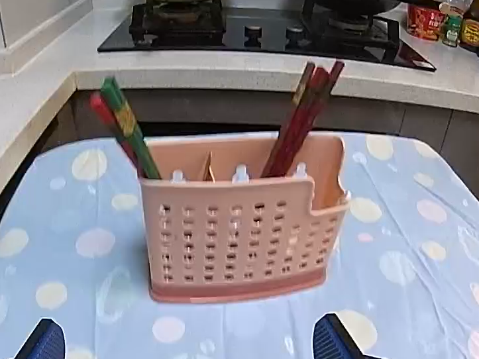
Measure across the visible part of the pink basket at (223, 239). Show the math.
True span: about 15.7 cm
Edge pixels: (241, 137), (251, 298)
Span in the image = sqrt((251 - 241)^2 + (298 - 137)^2) = 161 px
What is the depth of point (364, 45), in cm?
85.0
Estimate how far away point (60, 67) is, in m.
0.762
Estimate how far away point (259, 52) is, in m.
0.796
